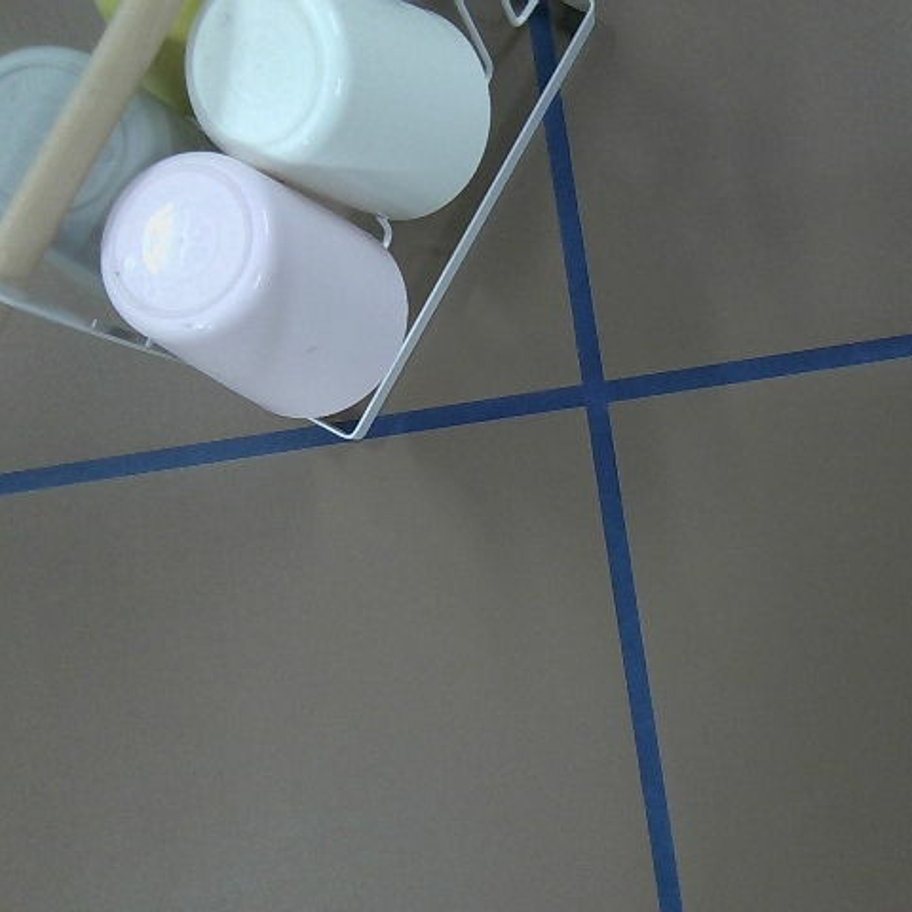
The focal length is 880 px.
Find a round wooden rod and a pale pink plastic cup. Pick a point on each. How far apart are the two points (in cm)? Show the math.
Round wooden rod: pixel (59, 171), depth ≈ 25.0 cm
Pale pink plastic cup: pixel (249, 284), depth ≈ 25.0 cm
Gap in the image plane ≈ 6.3 cm
Depth gap = 25.0 - 25.0 = 0.0 cm
Total distance = √(gap in the image plane² + depth gap²) = √(6.3² + 0.0²) = 6.3 cm
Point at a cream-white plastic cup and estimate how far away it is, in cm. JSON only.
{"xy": [339, 94], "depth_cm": 25.6}
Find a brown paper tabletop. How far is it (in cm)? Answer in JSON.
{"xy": [888, 627], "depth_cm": 39.1}
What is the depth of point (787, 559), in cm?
39.6
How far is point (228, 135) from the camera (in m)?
0.262
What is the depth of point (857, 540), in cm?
39.4
